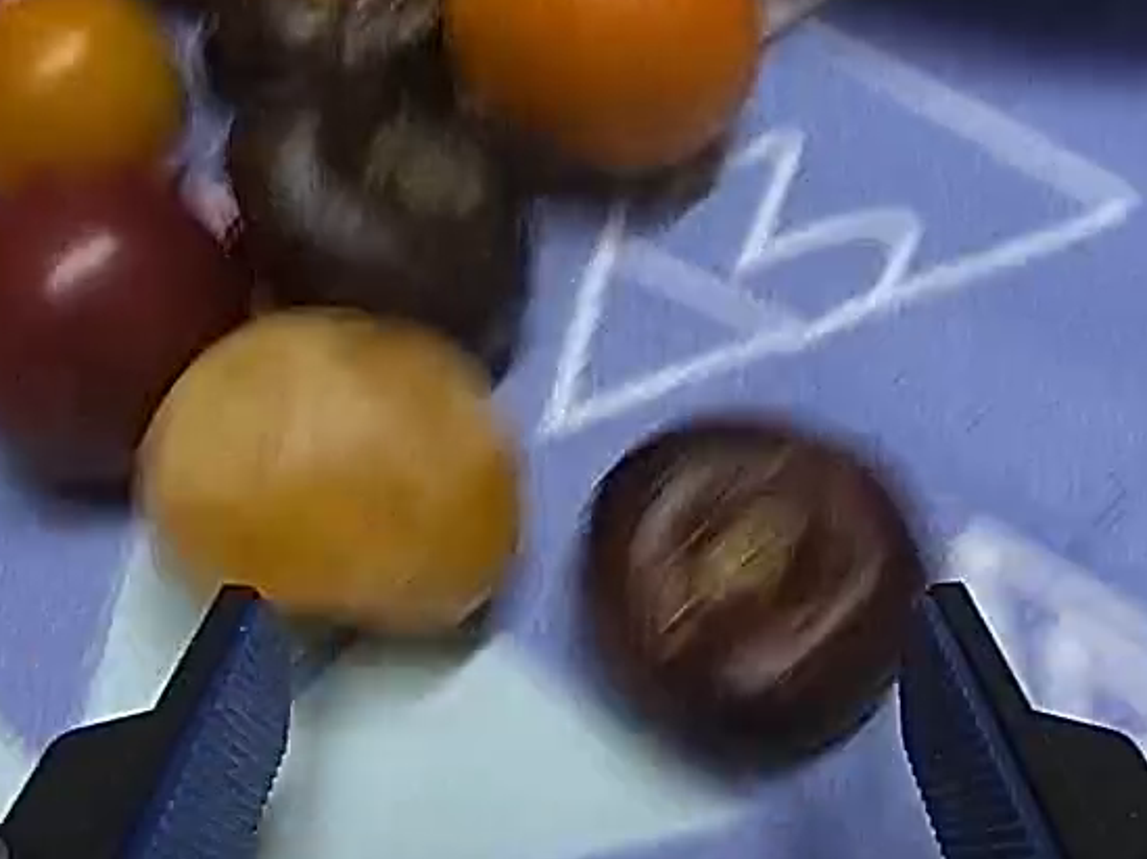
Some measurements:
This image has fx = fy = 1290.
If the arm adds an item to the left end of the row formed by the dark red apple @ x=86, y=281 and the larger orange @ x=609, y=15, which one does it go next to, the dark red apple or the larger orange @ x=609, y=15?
The dark red apple.
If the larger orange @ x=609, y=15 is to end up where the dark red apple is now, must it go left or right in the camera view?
Left.
